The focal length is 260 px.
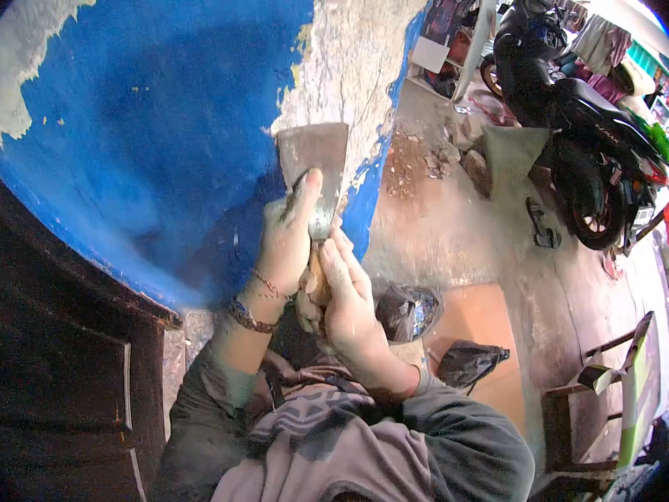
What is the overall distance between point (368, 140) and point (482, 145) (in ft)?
4.026

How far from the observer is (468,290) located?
0.872 metres

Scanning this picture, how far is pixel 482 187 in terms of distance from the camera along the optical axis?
105.6 cm

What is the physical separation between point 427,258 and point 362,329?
2.423ft

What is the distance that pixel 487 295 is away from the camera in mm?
864

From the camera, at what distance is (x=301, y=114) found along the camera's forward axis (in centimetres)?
22.2

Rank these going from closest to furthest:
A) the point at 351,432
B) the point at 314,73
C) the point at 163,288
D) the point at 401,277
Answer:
the point at 314,73 < the point at 351,432 < the point at 163,288 < the point at 401,277

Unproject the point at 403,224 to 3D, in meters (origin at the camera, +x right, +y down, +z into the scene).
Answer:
(0.264, -0.101, 0.959)

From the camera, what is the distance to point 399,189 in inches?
40.75

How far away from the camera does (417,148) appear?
119.0cm

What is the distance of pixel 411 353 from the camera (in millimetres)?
768

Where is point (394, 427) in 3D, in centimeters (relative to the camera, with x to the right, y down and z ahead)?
(6.9, 20.0, 23.7)

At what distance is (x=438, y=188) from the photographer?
3.529ft

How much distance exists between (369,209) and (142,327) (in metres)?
0.708

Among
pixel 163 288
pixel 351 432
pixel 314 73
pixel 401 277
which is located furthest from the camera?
pixel 401 277

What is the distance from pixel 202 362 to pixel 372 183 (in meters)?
0.303

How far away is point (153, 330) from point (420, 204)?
109.3cm

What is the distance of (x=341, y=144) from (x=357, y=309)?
158 millimetres

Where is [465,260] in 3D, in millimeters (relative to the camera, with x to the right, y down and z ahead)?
(511, 42, 913)

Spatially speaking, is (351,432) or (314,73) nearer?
(314,73)

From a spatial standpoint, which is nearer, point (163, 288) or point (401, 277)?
point (163, 288)

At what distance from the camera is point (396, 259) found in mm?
893
